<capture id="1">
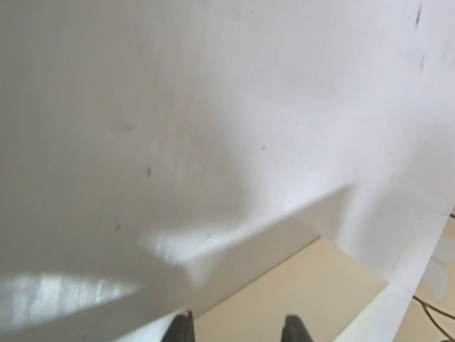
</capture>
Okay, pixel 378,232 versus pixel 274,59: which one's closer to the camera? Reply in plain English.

Of pixel 378,232 and pixel 274,59, the one in front from the camera's view is pixel 274,59.

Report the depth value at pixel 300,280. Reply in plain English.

In this image, the depth of pixel 300,280 is roughly 0.135m.

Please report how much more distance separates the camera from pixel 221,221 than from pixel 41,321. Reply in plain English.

Pixel 221,221 is farther from the camera than pixel 41,321 by 0.026m.

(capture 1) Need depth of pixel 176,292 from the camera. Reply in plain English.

The camera sees pixel 176,292 at a depth of 0.101m.

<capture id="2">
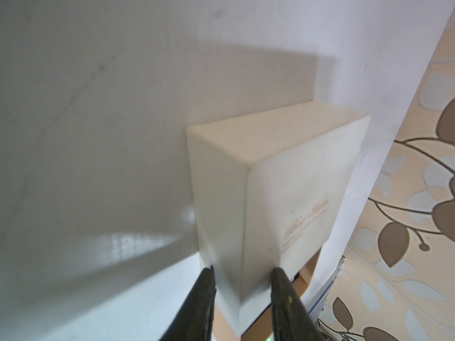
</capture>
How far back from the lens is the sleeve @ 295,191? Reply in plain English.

From where the picture was taken, the sleeve @ 295,191 is about 0.074m away.

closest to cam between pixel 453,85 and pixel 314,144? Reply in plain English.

Of pixel 453,85 and pixel 314,144, the one in front from the camera's view is pixel 314,144.

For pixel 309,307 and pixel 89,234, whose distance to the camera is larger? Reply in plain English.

When pixel 309,307 and pixel 89,234 are compared by camera distance, the farther is pixel 309,307.

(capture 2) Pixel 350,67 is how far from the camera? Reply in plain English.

Pixel 350,67 appears at a camera distance of 0.126m.

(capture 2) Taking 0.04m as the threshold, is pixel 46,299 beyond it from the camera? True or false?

true

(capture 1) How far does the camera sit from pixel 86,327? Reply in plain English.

The z-distance from the camera to pixel 86,327 is 0.084m.

